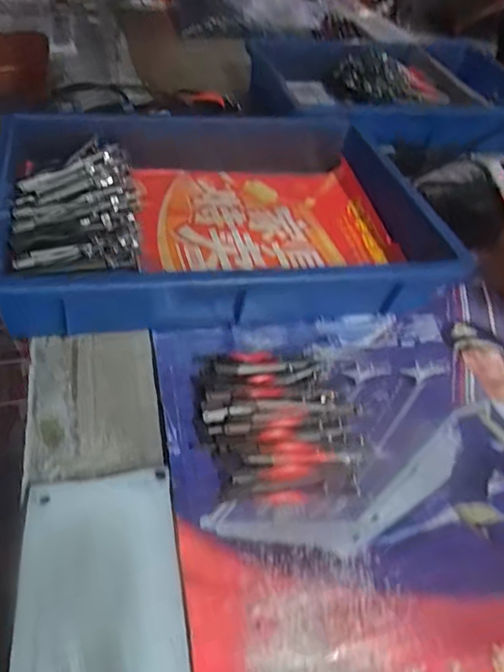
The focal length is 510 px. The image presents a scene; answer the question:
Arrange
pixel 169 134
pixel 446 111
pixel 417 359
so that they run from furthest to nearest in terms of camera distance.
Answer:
pixel 446 111 > pixel 169 134 > pixel 417 359

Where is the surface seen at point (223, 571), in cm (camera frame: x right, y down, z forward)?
(-1.9, 14.3, 33.8)

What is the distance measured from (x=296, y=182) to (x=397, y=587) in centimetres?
45.6

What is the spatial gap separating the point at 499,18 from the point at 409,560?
2714 mm

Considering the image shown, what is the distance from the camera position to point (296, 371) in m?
0.433

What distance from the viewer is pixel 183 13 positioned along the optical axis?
1.087 m

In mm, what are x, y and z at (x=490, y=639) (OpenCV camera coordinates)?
(141, 179, 349)

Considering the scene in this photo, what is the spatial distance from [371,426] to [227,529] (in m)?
0.144

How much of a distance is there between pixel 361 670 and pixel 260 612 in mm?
62

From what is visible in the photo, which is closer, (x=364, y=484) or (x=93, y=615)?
(x=93, y=615)

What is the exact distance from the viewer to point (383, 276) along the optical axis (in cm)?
45.2

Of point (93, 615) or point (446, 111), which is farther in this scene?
point (446, 111)

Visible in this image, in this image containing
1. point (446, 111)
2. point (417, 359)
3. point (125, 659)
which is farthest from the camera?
point (446, 111)

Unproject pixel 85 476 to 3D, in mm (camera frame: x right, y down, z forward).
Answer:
(-115, 94, 356)

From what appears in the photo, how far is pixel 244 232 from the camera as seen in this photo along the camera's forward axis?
0.563m

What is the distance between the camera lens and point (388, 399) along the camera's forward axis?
45.6 centimetres

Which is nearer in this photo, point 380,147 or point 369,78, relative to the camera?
point 380,147

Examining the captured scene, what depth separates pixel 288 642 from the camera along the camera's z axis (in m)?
0.323

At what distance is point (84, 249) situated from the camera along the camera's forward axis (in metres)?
0.438

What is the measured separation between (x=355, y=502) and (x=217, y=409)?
0.380 feet

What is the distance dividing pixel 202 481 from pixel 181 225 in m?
0.293

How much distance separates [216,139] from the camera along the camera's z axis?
0.607m

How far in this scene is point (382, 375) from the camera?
18.60 inches
